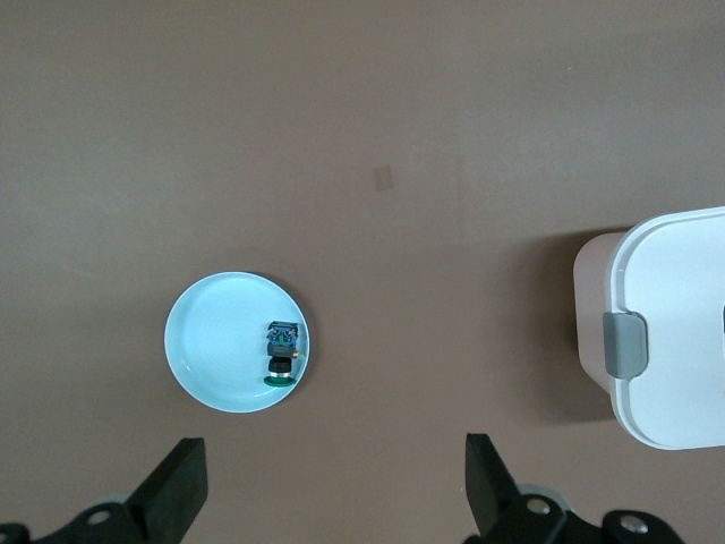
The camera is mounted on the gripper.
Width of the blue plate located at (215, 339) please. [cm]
18.2 cm

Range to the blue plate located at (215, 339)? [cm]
56.8 cm

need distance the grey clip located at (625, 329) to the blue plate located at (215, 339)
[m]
0.469 m

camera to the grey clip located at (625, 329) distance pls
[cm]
41.6 cm

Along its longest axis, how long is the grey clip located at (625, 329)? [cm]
6.4 cm

